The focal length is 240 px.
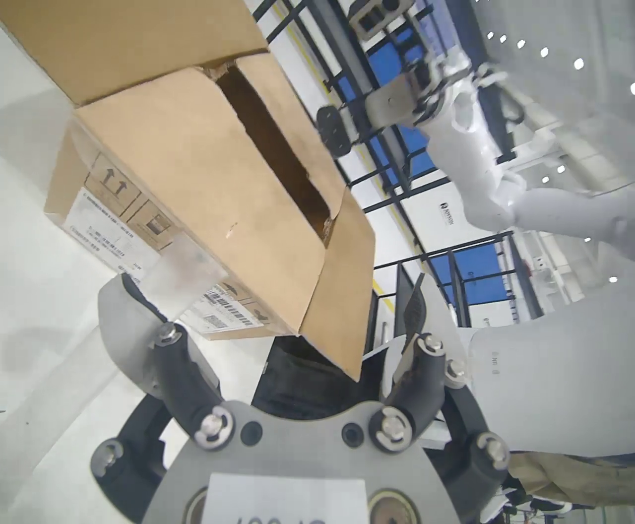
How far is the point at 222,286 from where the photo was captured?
0.211 meters

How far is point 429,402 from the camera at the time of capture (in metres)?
0.062

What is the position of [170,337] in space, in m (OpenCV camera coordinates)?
(-0.041, 0.022, 0.073)

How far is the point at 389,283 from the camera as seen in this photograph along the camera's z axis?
103.87 inches

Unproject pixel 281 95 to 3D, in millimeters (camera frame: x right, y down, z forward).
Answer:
(-30, -231, 313)

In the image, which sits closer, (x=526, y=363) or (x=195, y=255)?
(x=195, y=255)

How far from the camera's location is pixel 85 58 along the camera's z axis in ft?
0.419

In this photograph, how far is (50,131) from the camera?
0.230 meters

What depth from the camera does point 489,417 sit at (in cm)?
34.0

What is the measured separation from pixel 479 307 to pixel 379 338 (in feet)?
10.343

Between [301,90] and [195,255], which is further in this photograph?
[301,90]

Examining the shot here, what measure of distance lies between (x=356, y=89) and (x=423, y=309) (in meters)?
0.857

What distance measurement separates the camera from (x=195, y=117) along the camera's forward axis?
18.5cm

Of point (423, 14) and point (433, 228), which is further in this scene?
point (433, 228)

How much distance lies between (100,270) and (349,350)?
0.966 feet

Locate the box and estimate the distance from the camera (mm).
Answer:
(199, 163), 182 mm

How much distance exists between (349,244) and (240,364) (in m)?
0.248

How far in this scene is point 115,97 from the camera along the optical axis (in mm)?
141
